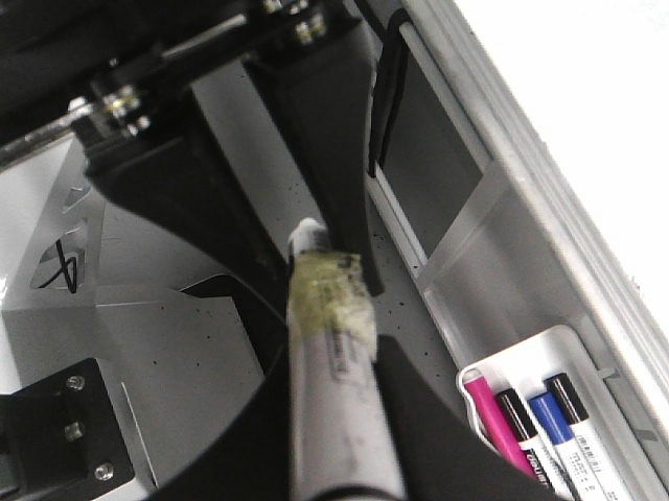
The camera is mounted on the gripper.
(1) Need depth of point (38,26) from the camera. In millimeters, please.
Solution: 81 mm
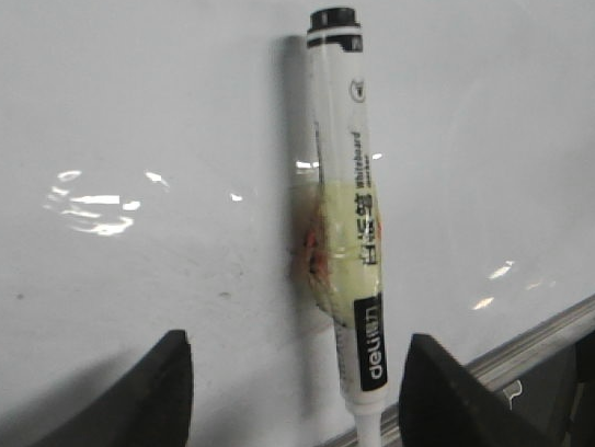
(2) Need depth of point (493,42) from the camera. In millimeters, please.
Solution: 230 mm
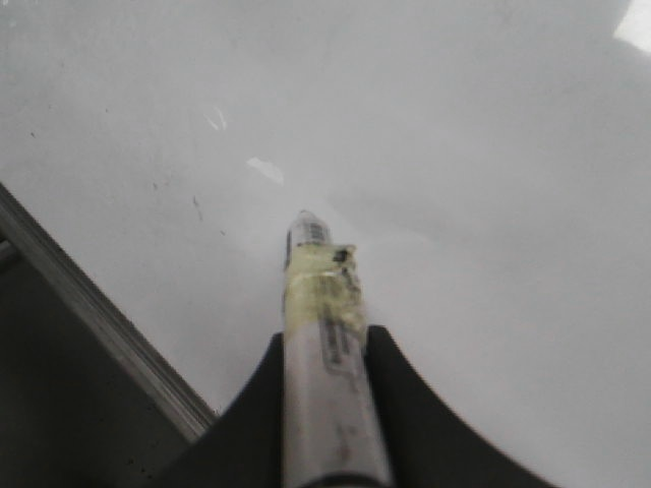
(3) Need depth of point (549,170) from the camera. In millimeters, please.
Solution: 176 mm
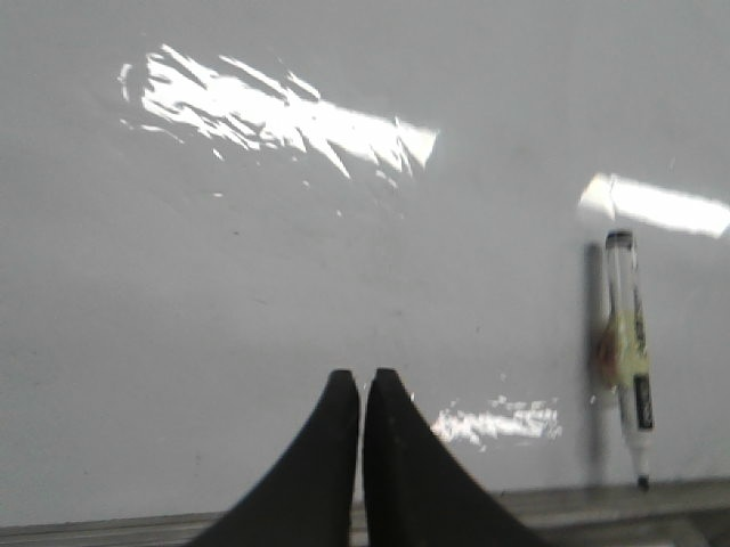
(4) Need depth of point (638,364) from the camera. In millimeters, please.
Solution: 291 mm
